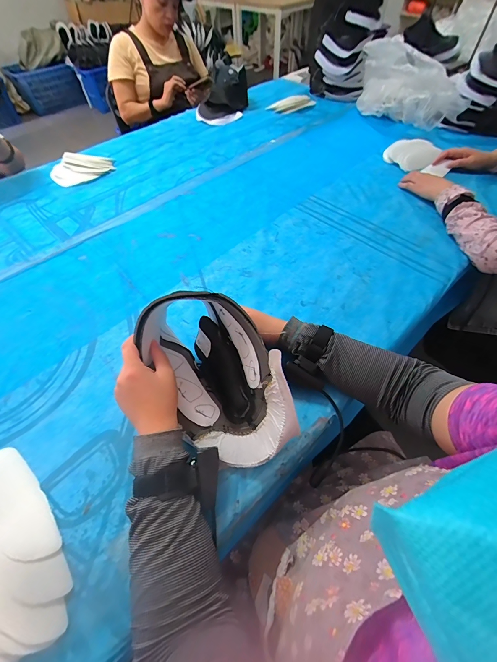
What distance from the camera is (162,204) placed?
2.751 feet

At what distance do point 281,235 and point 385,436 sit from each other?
1.721ft

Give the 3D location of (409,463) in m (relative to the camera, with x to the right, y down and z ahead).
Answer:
(0.291, 0.240, 0.530)

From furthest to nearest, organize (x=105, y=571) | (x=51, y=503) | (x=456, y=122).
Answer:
1. (x=456, y=122)
2. (x=51, y=503)
3. (x=105, y=571)

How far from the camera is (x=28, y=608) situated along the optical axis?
328 mm

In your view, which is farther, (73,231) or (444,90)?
(444,90)

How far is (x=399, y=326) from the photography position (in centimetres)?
56.9

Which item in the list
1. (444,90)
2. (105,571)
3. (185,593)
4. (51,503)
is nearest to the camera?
(185,593)

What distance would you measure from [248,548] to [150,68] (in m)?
1.91

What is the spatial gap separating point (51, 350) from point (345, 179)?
895mm

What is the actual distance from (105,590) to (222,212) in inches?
30.70

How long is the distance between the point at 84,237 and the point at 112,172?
1.104 ft

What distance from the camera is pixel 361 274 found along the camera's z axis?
651 mm

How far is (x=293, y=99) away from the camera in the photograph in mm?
1221

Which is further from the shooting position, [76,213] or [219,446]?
[76,213]

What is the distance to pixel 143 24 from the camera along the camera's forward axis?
1286mm

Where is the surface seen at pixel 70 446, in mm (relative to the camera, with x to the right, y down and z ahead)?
(-276, 179, 454)

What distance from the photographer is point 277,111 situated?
1.20 meters

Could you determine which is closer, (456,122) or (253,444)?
(253,444)

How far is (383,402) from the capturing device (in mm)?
439

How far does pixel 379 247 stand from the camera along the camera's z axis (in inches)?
27.84

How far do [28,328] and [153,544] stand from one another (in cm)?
49.5

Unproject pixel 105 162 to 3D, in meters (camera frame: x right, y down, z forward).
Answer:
(-0.470, -0.553, 0.964)
